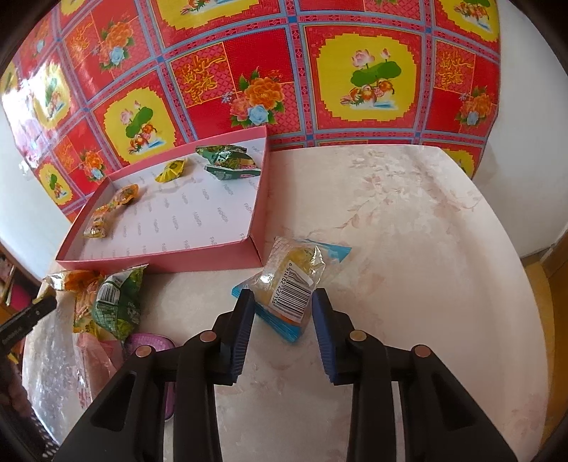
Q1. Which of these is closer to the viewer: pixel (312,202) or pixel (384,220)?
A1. Pixel (384,220).

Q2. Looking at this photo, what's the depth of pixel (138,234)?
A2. 197mm.

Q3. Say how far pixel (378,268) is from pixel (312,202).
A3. 80mm.

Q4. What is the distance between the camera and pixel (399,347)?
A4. 100mm.

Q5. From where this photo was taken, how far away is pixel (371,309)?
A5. 118mm.

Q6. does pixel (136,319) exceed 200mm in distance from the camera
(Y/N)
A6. N.

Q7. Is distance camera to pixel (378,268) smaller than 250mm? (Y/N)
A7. Y.

